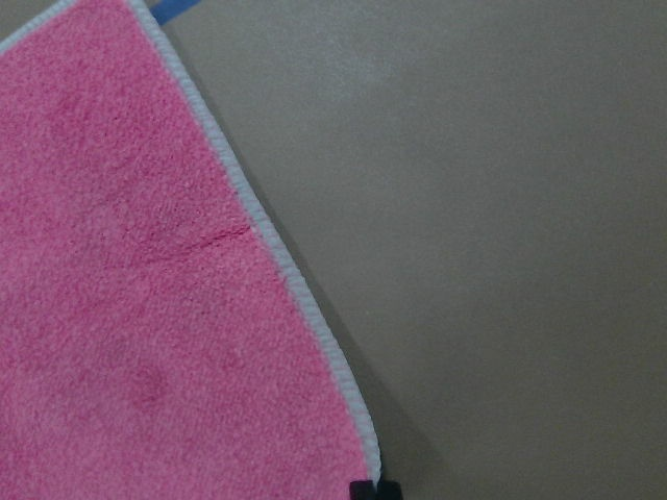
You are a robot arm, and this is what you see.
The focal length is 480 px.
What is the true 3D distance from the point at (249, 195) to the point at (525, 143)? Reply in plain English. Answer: The direct distance between the point at (249, 195) and the point at (525, 143) works out to 4.1 in.
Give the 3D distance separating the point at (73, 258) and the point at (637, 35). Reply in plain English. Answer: distance from the point at (73, 258) to the point at (637, 35) is roughly 9.1 in
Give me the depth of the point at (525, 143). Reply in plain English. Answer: The point at (525, 143) lies at roughly 6.9 in from the camera.
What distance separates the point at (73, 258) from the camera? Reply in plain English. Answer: The point at (73, 258) appears at a camera distance of 7.6 in.
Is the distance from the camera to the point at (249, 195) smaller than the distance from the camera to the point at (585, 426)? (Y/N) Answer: N
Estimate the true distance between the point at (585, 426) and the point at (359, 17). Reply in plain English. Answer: distance from the point at (585, 426) to the point at (359, 17) is roughly 6.7 in
